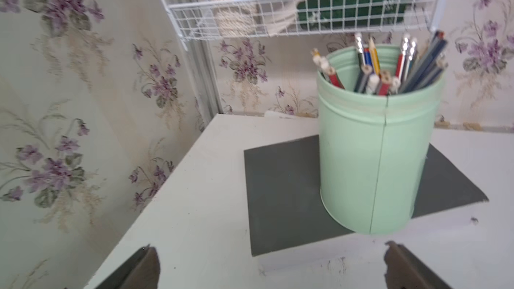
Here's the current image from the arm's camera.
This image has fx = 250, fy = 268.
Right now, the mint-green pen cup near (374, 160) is 14.0 centimeters from the gripper tips.
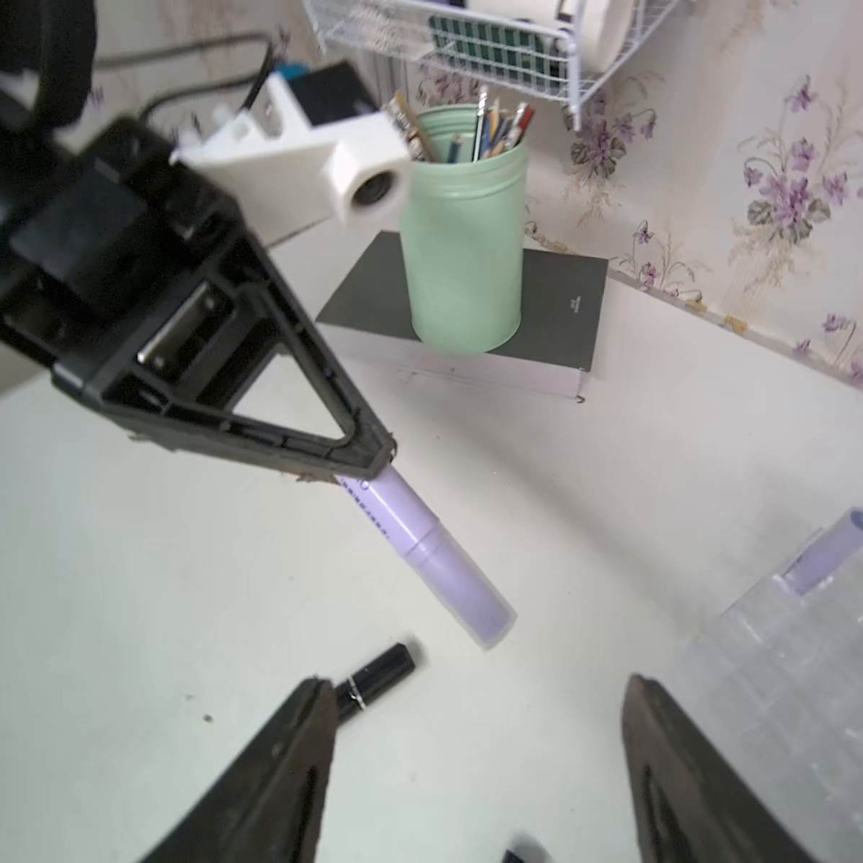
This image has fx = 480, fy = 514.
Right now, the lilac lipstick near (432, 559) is 6.3 centimeters from the gripper tips.
